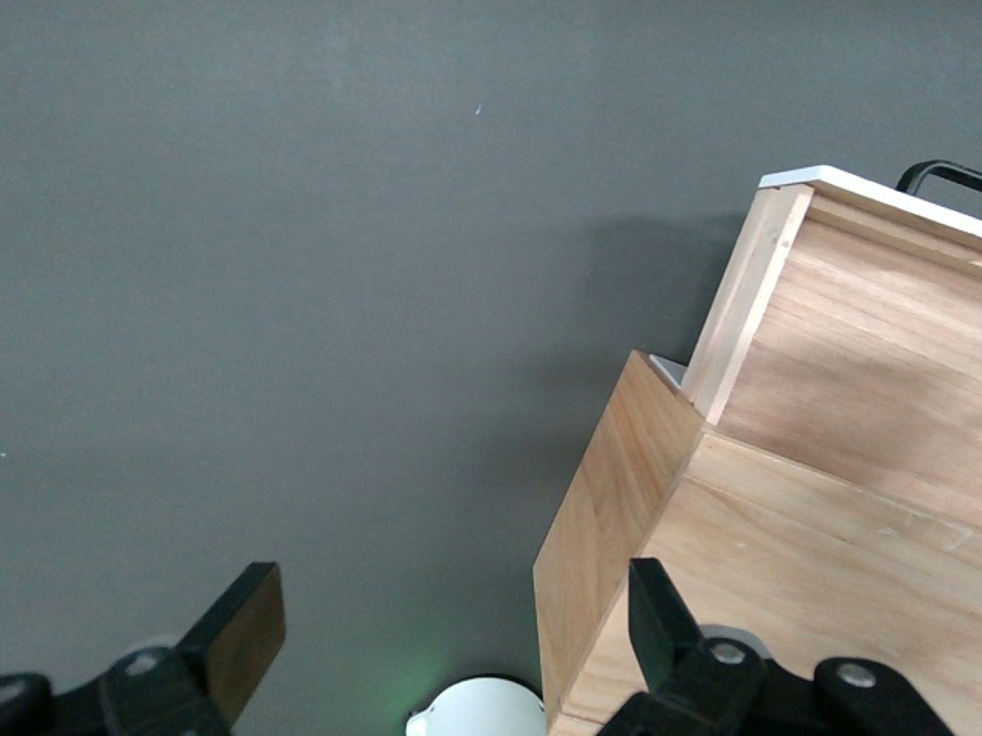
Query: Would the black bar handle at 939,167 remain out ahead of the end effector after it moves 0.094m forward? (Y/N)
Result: Y
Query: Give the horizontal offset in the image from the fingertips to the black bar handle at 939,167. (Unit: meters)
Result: 0.292 to the right
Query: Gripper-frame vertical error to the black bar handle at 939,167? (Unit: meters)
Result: 0.174 up
